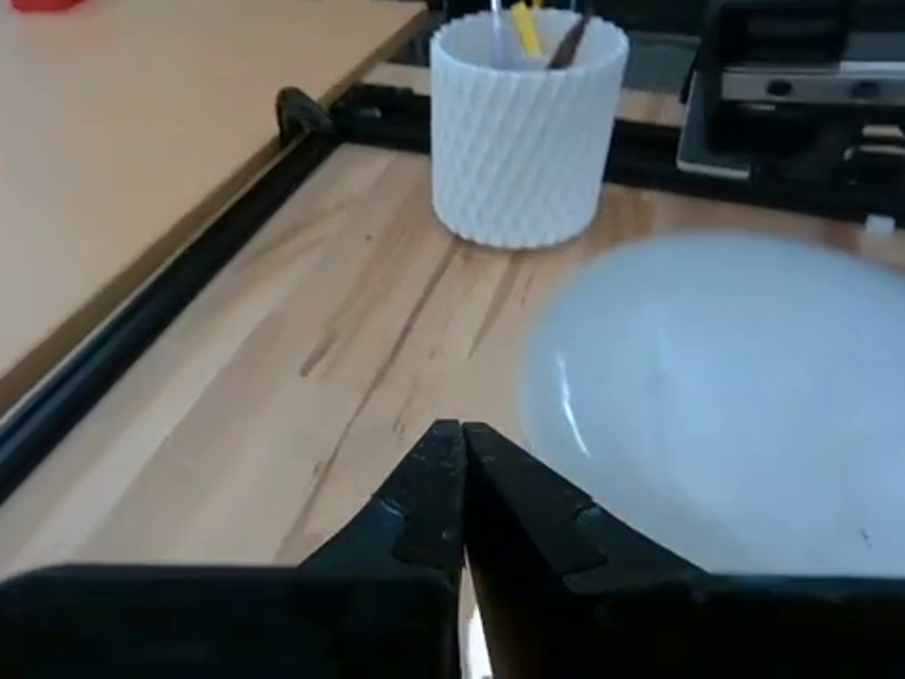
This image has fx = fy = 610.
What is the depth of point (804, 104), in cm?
18.0
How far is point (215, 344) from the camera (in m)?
0.366
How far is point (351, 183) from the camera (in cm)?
49.1
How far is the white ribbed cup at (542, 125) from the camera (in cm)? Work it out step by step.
Physical size ≈ 11.3 cm
Endpoints: (430, 125), (613, 125)
Apparent size = 613 - 430 = 183 px
Depth = focal length · physical size / apparent size = 610 · 11.3 / 183 = 37.7 cm
